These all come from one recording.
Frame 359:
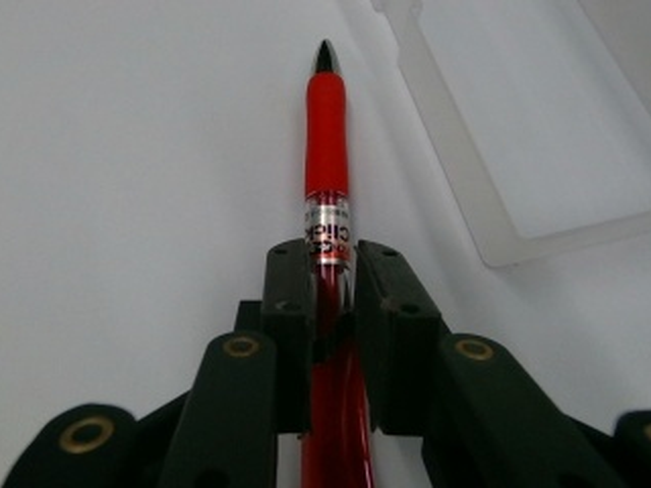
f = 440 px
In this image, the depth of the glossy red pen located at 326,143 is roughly 0.10 m.
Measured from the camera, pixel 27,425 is 0.10 m away.
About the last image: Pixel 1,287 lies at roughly 0.11 m from the camera.
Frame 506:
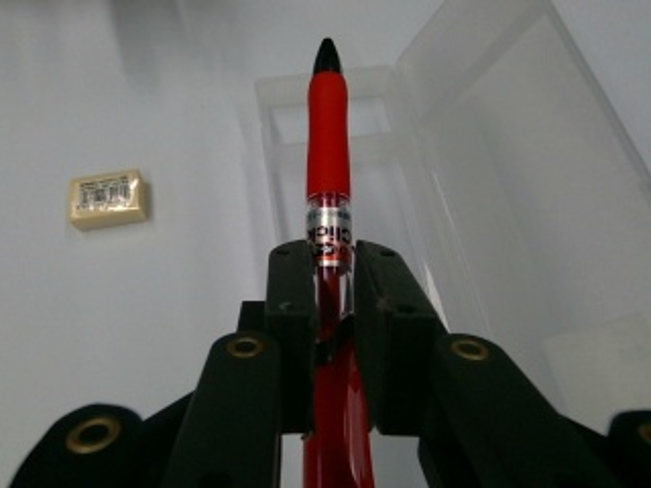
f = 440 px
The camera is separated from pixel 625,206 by 0.13 m.
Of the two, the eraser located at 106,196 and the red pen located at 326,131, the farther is the eraser.
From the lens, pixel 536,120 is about 0.16 m away.
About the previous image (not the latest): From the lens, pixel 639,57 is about 0.15 m away.
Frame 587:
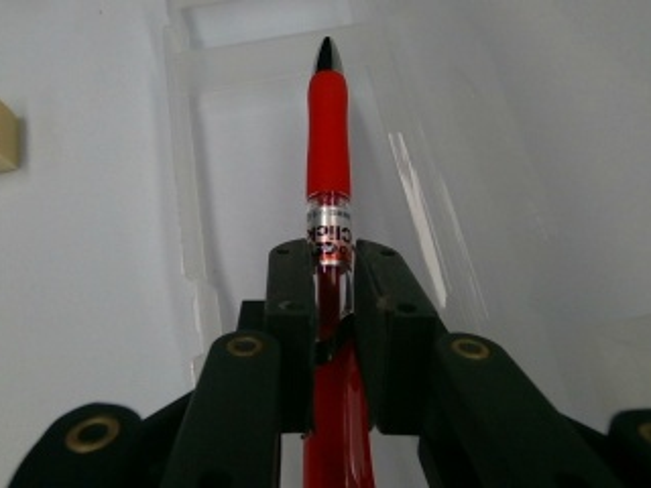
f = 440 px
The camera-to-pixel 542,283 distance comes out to 0.14 m.
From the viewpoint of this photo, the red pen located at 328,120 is 0.10 m away.
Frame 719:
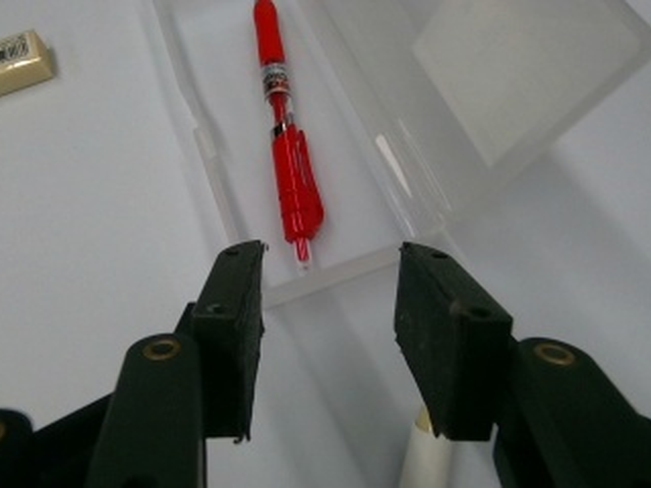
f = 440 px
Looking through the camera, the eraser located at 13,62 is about 0.19 m away.
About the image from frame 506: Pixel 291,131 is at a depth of 0.23 m.
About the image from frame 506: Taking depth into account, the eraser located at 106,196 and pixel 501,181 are 0.17 m apart.
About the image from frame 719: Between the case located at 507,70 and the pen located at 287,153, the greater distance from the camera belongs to the pen.
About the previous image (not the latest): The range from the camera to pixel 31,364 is 0.12 m.
